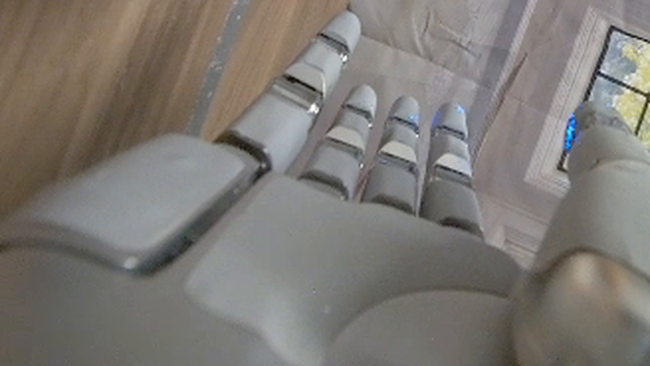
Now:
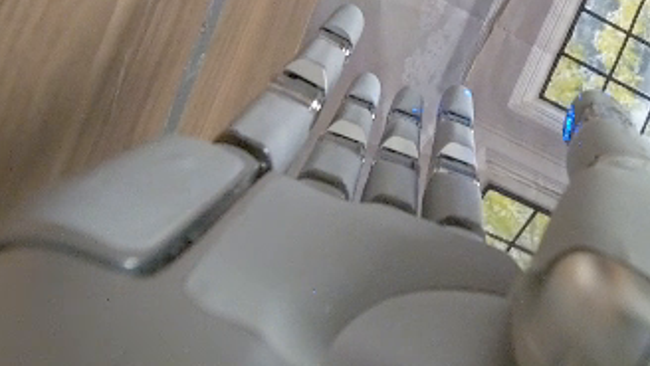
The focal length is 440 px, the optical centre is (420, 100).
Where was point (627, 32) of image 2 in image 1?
[647, 95]
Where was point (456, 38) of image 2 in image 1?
[466, 111]
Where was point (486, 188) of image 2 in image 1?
hidden
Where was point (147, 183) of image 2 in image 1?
on the gripper
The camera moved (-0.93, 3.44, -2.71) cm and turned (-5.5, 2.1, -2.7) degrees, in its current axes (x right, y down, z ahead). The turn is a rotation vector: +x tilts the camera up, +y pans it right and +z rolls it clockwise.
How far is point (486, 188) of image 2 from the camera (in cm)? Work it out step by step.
Same point in image 1: hidden, so can't triangulate
Depth ≈ 54.3 cm
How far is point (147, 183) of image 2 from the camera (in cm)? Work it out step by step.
Same point in image 1: it moves with the camera, so can't triangulate
Depth ≈ 6.7 cm
